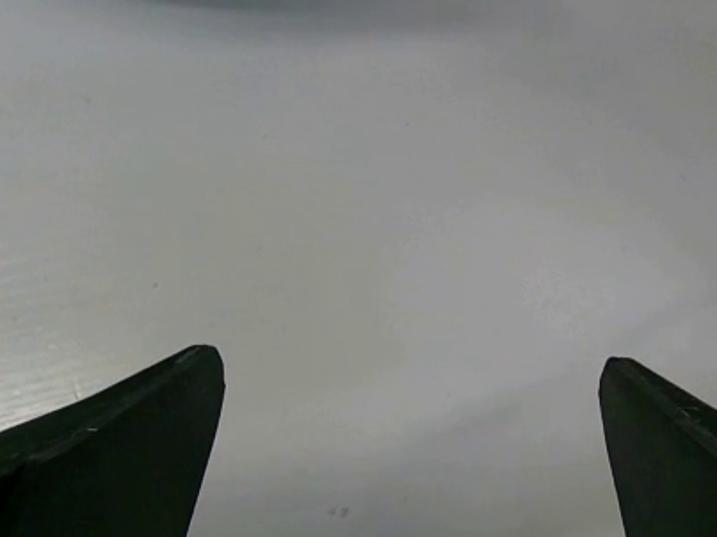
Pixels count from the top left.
Which is further into the scene, point (216, 534) or point (162, 64)? Reply in plain English.
Farther: point (162, 64)

Which is further into the scene, point (18, 109) or point (249, 0)? Reply in plain English.
Farther: point (249, 0)

What depth does the camera see point (111, 56) at? Reply in plain English.
It's roughly 0.332 metres from the lens.

In this picture, how far from the camera is point (77, 82)? Reply in plain English.
About 0.323 metres.

